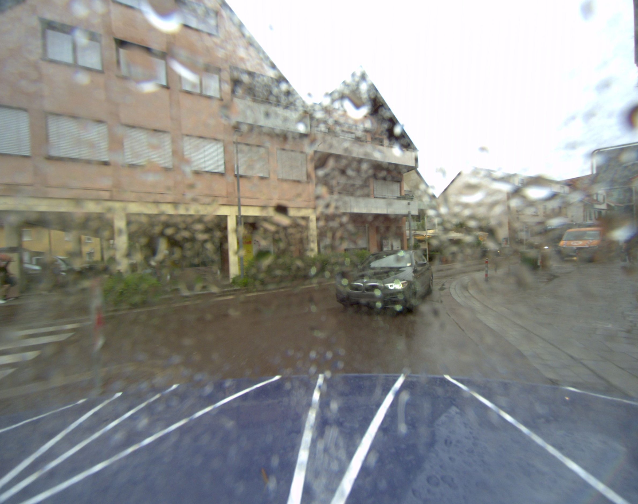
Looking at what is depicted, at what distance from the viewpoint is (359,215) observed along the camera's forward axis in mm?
15337

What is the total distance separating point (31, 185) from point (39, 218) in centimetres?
150

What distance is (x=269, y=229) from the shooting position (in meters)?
14.3

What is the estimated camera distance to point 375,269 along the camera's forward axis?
26.7 feet

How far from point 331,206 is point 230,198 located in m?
6.06

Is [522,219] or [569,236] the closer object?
[569,236]

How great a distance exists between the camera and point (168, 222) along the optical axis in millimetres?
11628

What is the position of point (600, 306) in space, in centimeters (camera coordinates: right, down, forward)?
(704, 135, 597)

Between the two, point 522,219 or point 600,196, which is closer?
point 600,196

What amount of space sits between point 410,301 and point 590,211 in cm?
5019

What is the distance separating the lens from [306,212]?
12446mm

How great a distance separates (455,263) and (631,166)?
17404 millimetres

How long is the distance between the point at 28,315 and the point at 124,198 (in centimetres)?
448

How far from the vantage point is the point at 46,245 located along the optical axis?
2940cm

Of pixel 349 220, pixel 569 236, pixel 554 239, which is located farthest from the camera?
pixel 554 239

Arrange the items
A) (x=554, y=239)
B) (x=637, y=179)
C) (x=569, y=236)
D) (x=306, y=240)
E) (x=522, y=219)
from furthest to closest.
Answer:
(x=522, y=219), (x=554, y=239), (x=569, y=236), (x=306, y=240), (x=637, y=179)

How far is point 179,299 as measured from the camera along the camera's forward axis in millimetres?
8409

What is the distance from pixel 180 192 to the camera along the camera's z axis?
32.6 feet

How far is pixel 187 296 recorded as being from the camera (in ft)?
29.1

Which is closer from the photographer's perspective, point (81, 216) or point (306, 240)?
point (81, 216)

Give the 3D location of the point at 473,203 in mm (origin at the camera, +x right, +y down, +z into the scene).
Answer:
(19130, -6006, 29740)

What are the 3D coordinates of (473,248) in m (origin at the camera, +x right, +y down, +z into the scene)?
(14.49, -0.32, 22.49)

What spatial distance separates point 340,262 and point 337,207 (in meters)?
3.99
